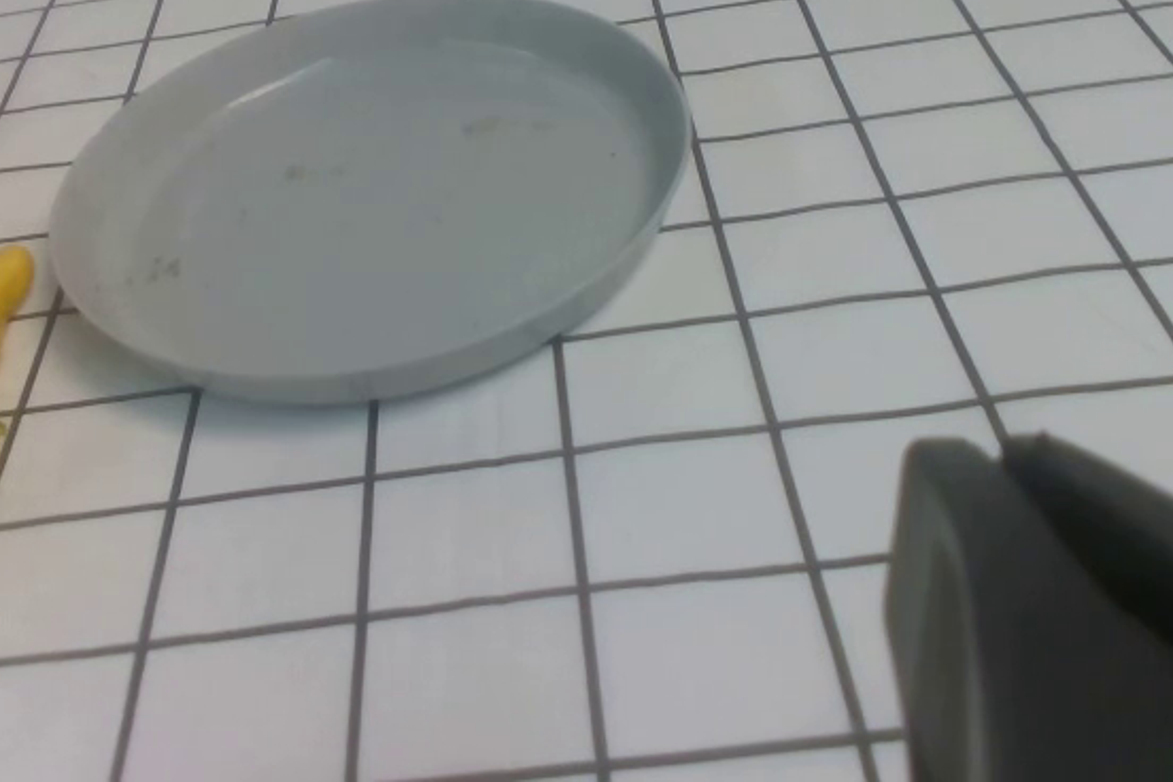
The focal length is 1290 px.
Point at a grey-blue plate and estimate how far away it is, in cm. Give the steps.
Pixel: (379, 196)
Edges: (55, 268), (687, 133)
Apparent size = sqrt((687 - 55)**2 + (268 - 133)**2) = 646 px
Physical size ~ 18.6 cm
Distance = focal length * physical size / apparent size = 1290 * 18.6 / 646 = 37.1 cm
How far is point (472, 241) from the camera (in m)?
0.373
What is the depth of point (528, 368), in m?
0.334
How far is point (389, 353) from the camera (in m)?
0.341
